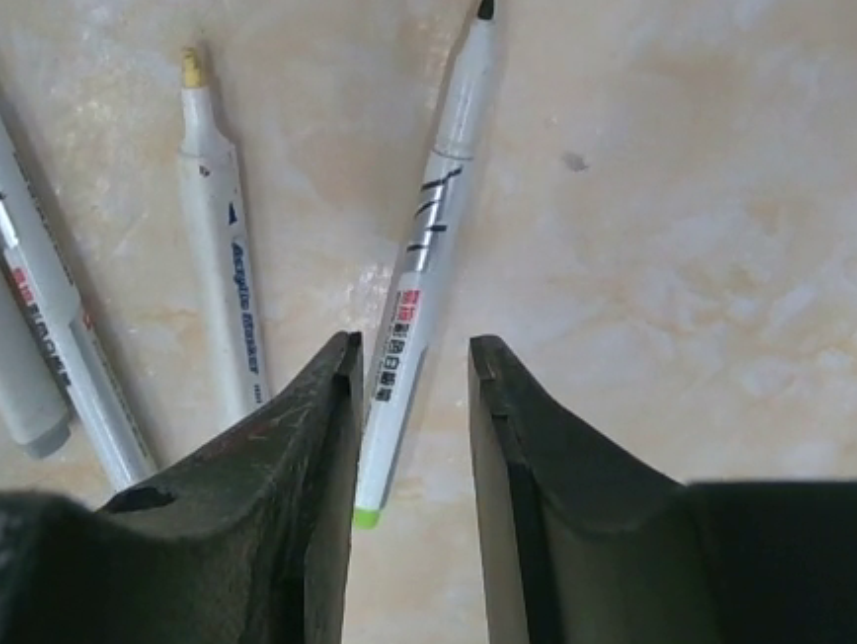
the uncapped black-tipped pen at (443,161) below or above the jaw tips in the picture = above
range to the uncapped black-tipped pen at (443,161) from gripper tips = 4.1 centimeters
